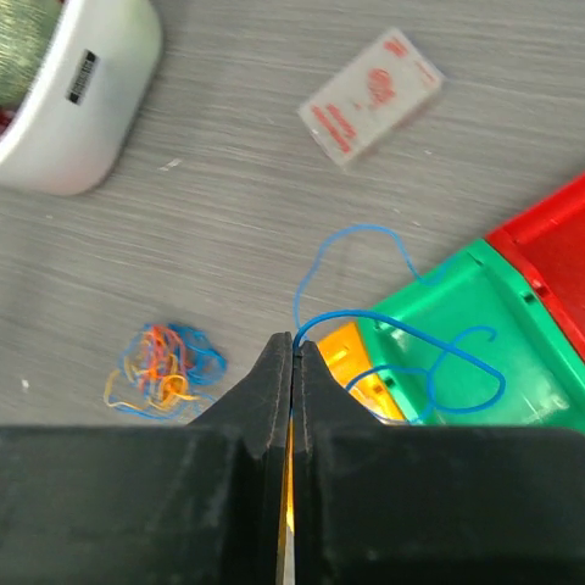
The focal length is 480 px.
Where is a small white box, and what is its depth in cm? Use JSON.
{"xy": [390, 79], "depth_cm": 40.6}
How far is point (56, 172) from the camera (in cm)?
44.0
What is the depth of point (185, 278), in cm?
47.8
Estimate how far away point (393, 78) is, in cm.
40.6
